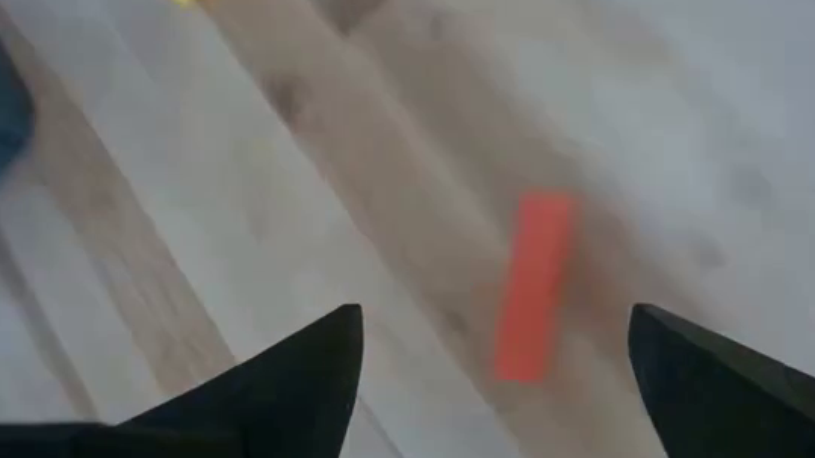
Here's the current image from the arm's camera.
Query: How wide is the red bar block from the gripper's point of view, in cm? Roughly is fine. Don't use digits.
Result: two centimetres
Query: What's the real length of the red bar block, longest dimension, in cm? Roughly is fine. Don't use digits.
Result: six centimetres
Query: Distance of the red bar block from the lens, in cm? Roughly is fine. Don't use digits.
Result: fifteen centimetres
